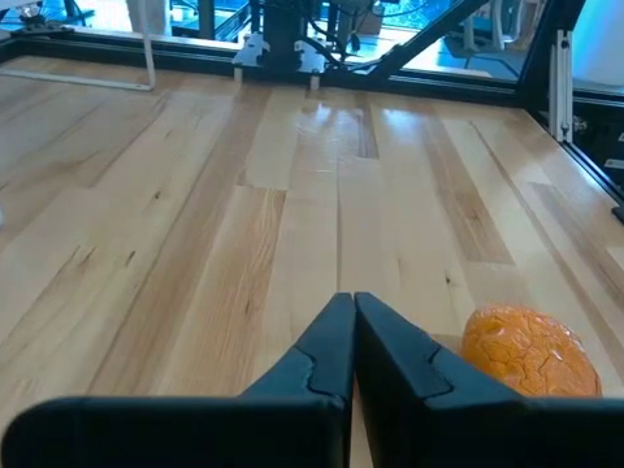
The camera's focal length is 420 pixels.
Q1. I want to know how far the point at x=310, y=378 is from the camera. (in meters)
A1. Close to 0.06 meters.

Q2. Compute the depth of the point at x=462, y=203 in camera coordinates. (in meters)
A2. Looks like 0.37 meters.

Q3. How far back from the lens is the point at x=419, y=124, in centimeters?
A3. Approximately 52 centimeters.

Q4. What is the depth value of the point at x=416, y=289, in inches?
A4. The camera is 11 inches from the point at x=416, y=289.

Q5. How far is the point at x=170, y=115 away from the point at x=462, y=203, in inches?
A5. About 13 inches.

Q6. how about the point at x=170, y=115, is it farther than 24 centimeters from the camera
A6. yes

